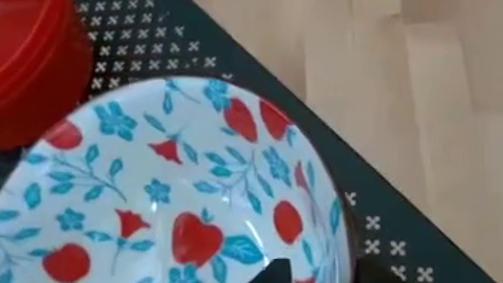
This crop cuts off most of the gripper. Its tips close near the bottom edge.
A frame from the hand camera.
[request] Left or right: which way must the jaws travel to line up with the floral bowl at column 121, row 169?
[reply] I'd say left.
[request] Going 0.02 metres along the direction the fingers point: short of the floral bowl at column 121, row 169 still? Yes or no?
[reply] yes
